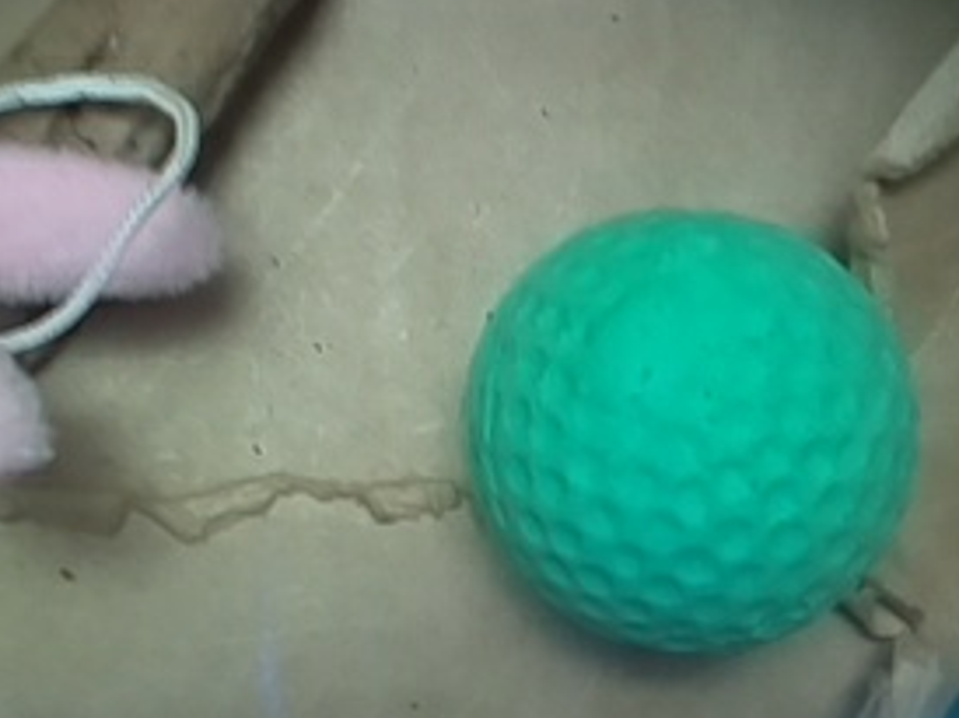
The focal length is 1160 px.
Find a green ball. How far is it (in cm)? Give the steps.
Pixel: (687, 397)
Opposite edges: (467, 430), (915, 430)
Span in pixels = 915 - 467 = 448 px
Real span ≈ 3.7 cm
Depth = focal length * real span / span in pixels = 1160 * 3.7 / 448 = 9.6 cm
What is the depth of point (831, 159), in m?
0.129
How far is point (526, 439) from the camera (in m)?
0.094
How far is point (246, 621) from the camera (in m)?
0.121
